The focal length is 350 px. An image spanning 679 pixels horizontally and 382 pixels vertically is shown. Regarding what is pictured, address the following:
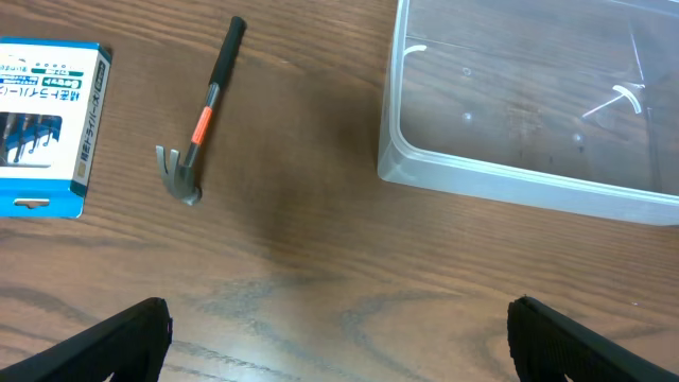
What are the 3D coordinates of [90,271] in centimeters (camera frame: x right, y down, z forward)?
(-19.7, 6.3, 26.9)

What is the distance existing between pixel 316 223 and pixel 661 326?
32.9cm

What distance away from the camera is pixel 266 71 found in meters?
0.332

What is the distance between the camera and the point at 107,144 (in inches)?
11.62

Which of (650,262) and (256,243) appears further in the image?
(650,262)

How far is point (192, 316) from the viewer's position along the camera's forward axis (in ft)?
0.885

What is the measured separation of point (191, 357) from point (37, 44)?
290 mm

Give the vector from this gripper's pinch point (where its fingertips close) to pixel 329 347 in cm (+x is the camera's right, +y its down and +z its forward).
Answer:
(-0.8, 9.2, 18.1)

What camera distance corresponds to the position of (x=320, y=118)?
326mm

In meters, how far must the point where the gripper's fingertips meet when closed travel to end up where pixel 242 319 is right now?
0.206

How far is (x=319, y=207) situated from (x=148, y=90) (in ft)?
0.624

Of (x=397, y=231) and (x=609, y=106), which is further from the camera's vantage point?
(x=609, y=106)

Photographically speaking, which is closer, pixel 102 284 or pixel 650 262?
pixel 102 284

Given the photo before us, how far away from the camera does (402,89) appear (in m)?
0.344

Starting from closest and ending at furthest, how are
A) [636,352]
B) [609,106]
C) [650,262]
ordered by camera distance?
[636,352]
[650,262]
[609,106]

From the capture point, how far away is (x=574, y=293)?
0.311 metres

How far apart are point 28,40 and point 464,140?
0.396 meters

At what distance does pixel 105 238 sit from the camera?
0.276 meters

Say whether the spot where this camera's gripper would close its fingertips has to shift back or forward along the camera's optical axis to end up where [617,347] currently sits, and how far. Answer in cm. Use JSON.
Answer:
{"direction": "back", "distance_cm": 3.1}

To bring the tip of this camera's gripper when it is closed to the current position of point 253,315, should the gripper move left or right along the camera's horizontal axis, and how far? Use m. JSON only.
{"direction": "left", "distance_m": 0.070}

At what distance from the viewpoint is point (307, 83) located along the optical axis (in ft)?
1.094

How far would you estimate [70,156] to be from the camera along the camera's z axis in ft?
0.881

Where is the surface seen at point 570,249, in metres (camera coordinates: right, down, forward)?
(0.215, 0.055, 0.321)

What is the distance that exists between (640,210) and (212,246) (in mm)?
359

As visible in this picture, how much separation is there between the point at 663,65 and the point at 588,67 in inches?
3.80

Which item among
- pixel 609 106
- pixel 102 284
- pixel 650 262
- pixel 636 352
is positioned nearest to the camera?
pixel 102 284

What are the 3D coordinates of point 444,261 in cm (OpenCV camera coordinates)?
(9.1, 6.2, 30.5)
